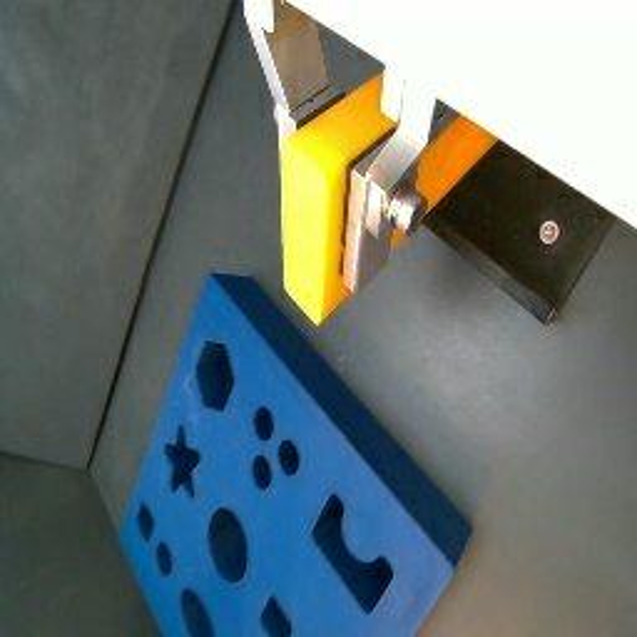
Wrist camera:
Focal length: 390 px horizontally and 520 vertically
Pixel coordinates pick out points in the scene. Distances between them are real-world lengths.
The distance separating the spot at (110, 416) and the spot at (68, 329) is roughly 95mm.
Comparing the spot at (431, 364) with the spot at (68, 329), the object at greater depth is the spot at (68, 329).
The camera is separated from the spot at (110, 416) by 474mm.
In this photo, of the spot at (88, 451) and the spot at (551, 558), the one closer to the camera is the spot at (551, 558).
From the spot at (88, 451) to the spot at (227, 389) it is 273mm.
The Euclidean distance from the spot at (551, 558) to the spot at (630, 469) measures 57mm.
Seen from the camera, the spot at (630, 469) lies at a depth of 203mm.
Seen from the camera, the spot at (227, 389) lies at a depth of 332mm.
